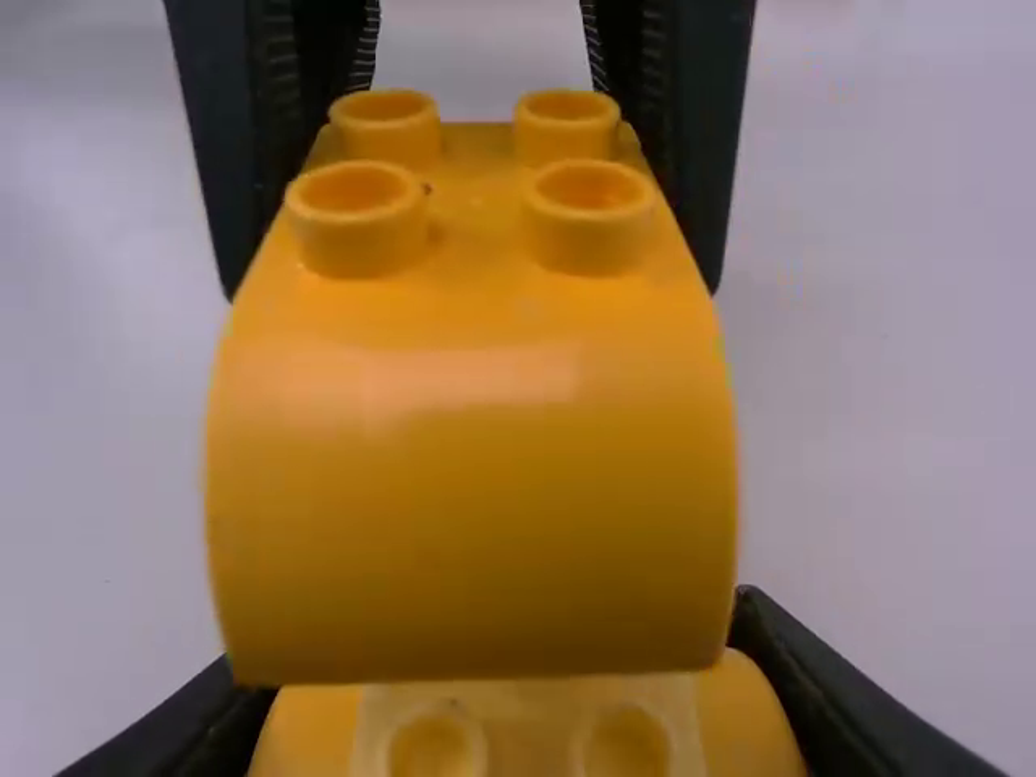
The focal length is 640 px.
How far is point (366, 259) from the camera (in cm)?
4.6
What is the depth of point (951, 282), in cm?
16.6
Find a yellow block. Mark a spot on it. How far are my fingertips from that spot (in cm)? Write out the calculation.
Where the fingertips would meet: at (524, 628), depth ~ 9.5 cm
Yellow block: at (470, 476), depth ~ 4.2 cm
Forward = object depth - fingertip depth = 4.2 - 9.5 = -5.3 cm
Right of the fingertips ~ -0.4 cm
Down from the fingertips ~ -3.0 cm
Straight-line distance = sqrt(forward**2 + right**2 + down**2) = sqrt((-5.3)**2 + (-0.4)**2 + (-3.0)**2) = 6.1 cm
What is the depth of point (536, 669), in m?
0.05
